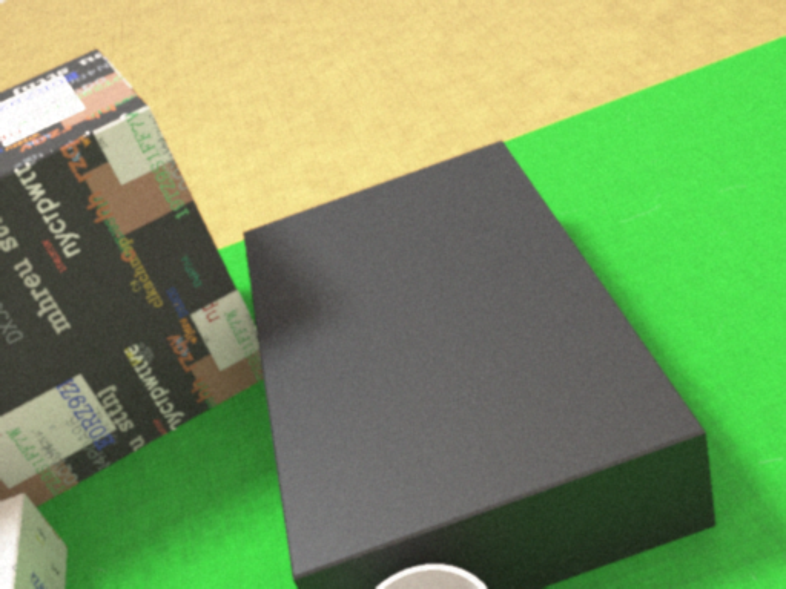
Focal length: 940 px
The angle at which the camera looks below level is 36 deg.
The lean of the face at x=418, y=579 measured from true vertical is 2 deg.
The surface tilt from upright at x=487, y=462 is 90 deg.
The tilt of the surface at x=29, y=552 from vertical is 0 deg.
